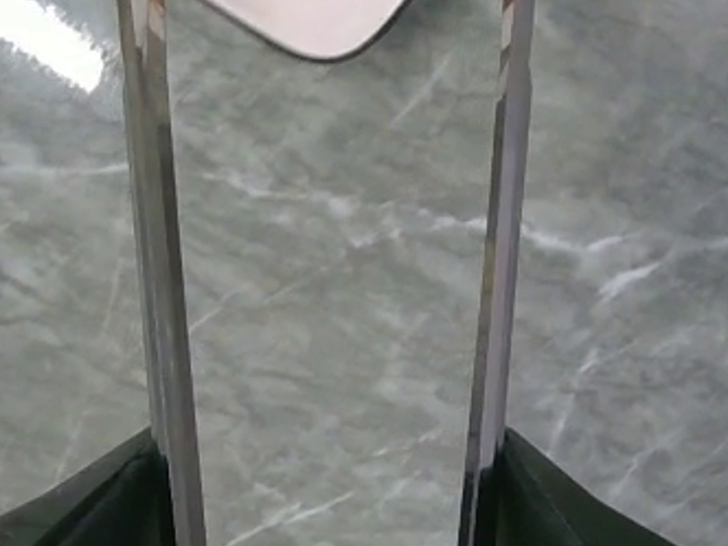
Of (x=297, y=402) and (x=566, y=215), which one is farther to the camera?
(x=297, y=402)

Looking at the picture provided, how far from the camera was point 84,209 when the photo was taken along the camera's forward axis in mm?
300

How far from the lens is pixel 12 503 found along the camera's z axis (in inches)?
13.83

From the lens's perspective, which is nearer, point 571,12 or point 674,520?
point 571,12

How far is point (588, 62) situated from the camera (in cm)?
27.1

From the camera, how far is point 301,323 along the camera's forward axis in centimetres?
31.2

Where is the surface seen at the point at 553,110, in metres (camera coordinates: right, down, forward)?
(0.060, -0.051, 0.278)

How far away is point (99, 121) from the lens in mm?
288

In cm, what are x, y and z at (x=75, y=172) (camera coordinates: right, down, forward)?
(-9.8, -3.4, 29.5)

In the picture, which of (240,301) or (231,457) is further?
(231,457)

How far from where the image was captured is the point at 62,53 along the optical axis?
280mm

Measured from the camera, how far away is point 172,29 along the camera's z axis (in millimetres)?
275

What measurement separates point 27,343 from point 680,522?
0.263 meters

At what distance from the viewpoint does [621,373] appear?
312 mm

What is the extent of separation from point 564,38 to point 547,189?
0.048m

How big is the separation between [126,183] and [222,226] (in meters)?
0.035

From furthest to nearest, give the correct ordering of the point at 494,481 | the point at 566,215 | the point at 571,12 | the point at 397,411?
1. the point at 397,411
2. the point at 566,215
3. the point at 571,12
4. the point at 494,481

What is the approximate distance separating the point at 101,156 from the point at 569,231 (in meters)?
0.159

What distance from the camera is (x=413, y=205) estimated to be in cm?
29.2

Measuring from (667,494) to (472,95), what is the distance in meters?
0.174

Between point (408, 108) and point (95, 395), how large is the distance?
6.36 inches

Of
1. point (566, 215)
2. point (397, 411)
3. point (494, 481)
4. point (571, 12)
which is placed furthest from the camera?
point (397, 411)

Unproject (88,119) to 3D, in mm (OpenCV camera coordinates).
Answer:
(-91, -50, 287)
